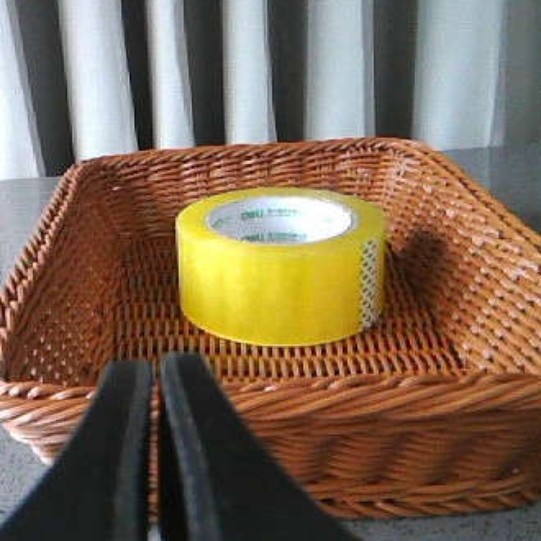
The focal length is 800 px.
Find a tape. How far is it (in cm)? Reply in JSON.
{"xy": [281, 268], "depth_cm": 38.5}
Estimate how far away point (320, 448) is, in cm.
27.4
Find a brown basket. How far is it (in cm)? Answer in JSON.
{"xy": [445, 410], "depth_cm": 24.7}
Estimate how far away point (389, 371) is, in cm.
37.4
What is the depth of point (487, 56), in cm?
74.7
